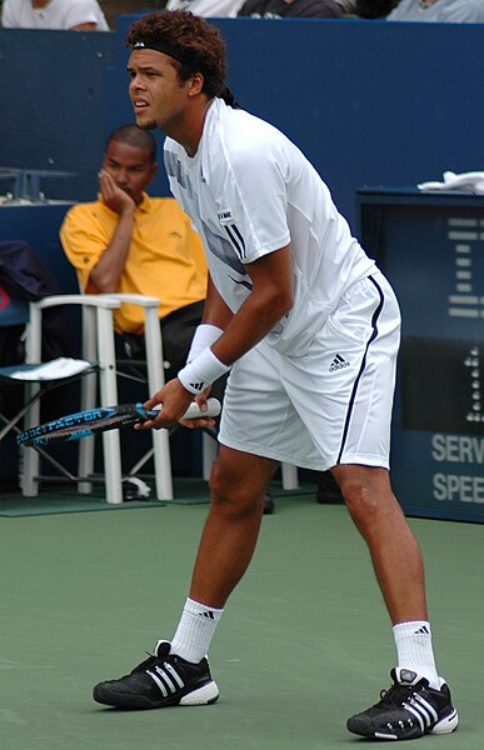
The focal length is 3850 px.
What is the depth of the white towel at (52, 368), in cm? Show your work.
Edge pixels: (9, 379), (90, 362)
Physical size ≈ 37.3 cm
Apparent size = √((90 - 9)² + (379 - 362)²) = 83 px
Distance from the camera = focal length × physical size / apparent size = 3850 × 37.3 / 83 = 1730.2 cm
